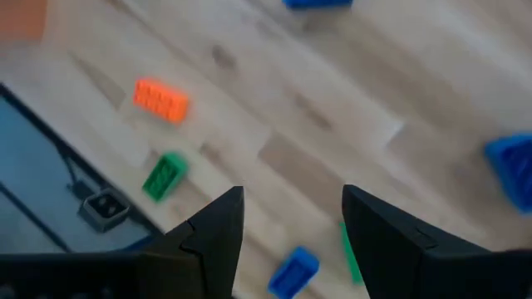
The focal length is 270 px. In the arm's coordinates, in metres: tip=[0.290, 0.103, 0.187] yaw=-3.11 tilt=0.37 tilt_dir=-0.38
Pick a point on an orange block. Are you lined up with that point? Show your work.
Orange block: at (158, 98)
Spot straight below the gripper: (342, 131)
Gap right in the picture ≈ -0.217 m
Gap up in the picture ≈ 0.033 m
Picture right, in the arm's axes = (cos(yaw), sin(yaw)) = (cos(-3.11), sin(-3.11)) = (-1.000, -0.032)
Picture up, in the arm's axes = (-sin(yaw), cos(yaw)) = (0.032, -1.000)
Move = gap right × picture right + gap up × picture up = -0.217 × (-1.000, -0.032) + 0.033 × (0.032, -1.000) = (0.218, -0.026) m
Target = tip + move = (0.290, 0.103) + (0.218, -0.026) = (0.508, 0.077) m
Length of the move = √(0.218² + (-0.026)²) = 0.220 m
Lined up (within 0.02 m)? 0.220 ≥ 0.02, so no
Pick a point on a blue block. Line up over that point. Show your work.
Blue block: at (293, 276)
Spot straight below the gripper: (342, 131)
Gap right in the picture ≈ -0.047 m
Gap up in the picture ≈ -0.182 m
Picture right, in the arm's axes = (cos(yaw), sin(yaw)) = (cos(-3.11), sin(-3.11)) = (-1.000, -0.032)
Picture up, in the arm's axes = (-sin(yaw), cos(yaw)) = (0.032, -1.000)
Move = gap right × picture right + gap up × picture up = -0.047 × (-1.000, -0.032) + (-0.182) × (0.032, -1.000) = (0.041, 0.184) m
Target = tip + move = (0.290, 0.103) + (0.041, 0.184) = (0.331, 0.287) m
Length of the move = √(0.041² + 0.184²) = 0.189 m
Lined up before the move (within 0.02 m)? 0.189 ≥ 0.02, so no
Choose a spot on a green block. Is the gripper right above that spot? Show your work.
Green block: at (167, 174)
Spot straight below the gripper: (342, 131)
Gap right in the picture ≈ -0.207 m
Gap up in the picture ≈ -0.061 m
Picture right, in the arm's axes = (cos(yaw), sin(yaw)) = (cos(-3.11), sin(-3.11)) = (-1.000, -0.032)
Picture up, in the arm's axes = (-sin(yaw), cos(yaw)) = (0.032, -1.000)
Move = gap right × picture right + gap up × picture up = -0.207 × (-1.000, -0.032) + (-0.061) × (0.032, -1.000) = (0.205, 0.068) m
Target = tip + move = (0.290, 0.103) + (0.205, 0.068) = (0.495, 0.171) m
Length of the move = √(0.205² + 0.068²) = 0.216 m
Lined up (within 0.02 m)? 0.216 ≥ 0.02, so no
